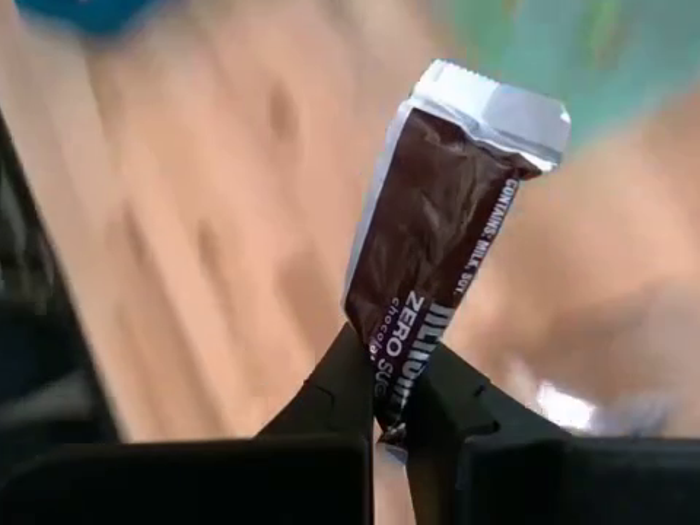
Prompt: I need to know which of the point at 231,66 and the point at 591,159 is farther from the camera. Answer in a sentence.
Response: Ranking the point at 231,66 and the point at 591,159 by depth, the farther comes out as the point at 231,66.

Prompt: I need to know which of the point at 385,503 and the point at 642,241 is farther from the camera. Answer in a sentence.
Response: Ranking the point at 385,503 and the point at 642,241 by depth, the farther comes out as the point at 385,503.

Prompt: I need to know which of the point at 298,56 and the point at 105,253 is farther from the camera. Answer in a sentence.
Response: Ranking the point at 298,56 and the point at 105,253 by depth, the farther comes out as the point at 105,253.

